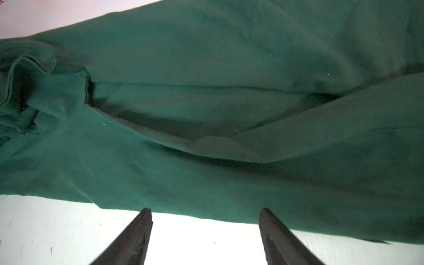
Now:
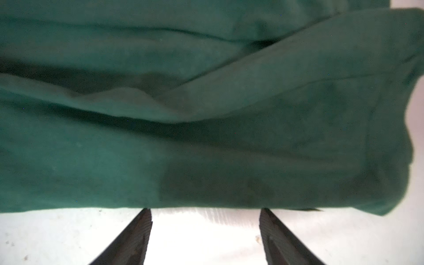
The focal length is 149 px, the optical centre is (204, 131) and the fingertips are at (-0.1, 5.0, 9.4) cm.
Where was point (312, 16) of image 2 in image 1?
[367, 76]
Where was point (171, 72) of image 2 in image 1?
[243, 118]
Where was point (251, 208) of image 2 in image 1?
[317, 232]
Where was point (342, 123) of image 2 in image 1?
[408, 164]
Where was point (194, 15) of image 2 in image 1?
[262, 77]
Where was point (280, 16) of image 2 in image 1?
[337, 77]
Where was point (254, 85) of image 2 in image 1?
[318, 136]
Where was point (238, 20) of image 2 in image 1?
[298, 79]
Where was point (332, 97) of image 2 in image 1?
[393, 141]
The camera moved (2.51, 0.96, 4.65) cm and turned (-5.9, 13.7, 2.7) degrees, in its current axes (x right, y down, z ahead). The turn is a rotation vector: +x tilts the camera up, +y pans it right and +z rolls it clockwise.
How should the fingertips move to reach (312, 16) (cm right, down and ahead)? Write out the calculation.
Same point in image 1: (367, 76)
Lens distortion: small
Without the rotation = (367, 76) rotated by (5.9, -13.7, -2.7) degrees = (306, 65)
Shift in y = 65 − 16 = 49 px
Pixels from centre = 65 − 131 = -66 px
Depth = (focal length × move down − pixels from centre × move ahead) ÷ shift = (149 × 0.96 − (-66) × 4.65) ÷ 49 = (143.04 − (-306.9)) ÷ 49 = 449.94 ÷ 49 = 9.2 cm
Right of the camera ≈ 6.7 cm
Down from the camera ≈ -6.7 cm
From the fingertips = (right, down, depth) − fingertips = (6.7, -6.7, 9.2) − (-0.1, 5.0, 9.4) = (6.8, -11.7, -0.2) cm
Is that point where the fingertips would close? no
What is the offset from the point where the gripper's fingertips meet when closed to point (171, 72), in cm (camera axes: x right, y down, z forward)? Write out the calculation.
Same point in image 1: (243, 118)
Lens distortion: small
Without the rotation = (243, 118) rotated by (5.9, -13.7, -2.7) degrees = (206, 102)
Shift in x = 206 − 171 = 35 px
Pixels from centre = 206 − 204 = 2 px
Depth = (focal length × move right − pixels from centre × move ahead) ÷ shift = (149 × 2.51 − 2 × 4.65) ÷ 35 = (373.99 − 9.3) ÷ 35 = 364.69 ÷ 35 = 10.4 cm
Right of the camera ≈ -2.3 cm
Down from the camera ≈ -3.9 cm
From the fingertips = (right, down, depth) − fingertips = (-2.3, -3.9, 10.4) − (-0.1, 5.0, 9.4) = (-2.2, -8.9, 1.0) cm
Is that point where the fingertips would close? no
